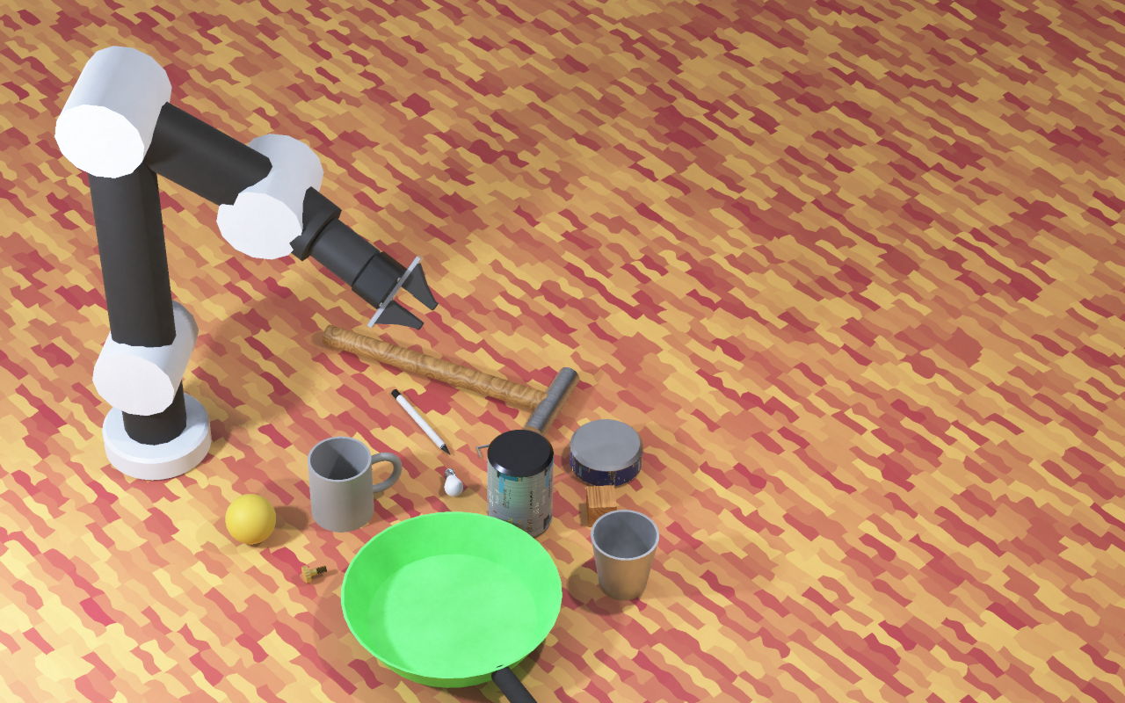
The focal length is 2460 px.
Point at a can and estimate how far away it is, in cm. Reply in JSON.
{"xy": [521, 480], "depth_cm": 272.1}
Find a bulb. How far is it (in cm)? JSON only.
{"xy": [453, 483], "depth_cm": 282.6}
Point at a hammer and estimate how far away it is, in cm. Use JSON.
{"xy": [464, 376], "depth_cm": 295.4}
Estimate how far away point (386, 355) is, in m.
2.983
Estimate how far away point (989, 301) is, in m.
3.100
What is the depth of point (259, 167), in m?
2.647
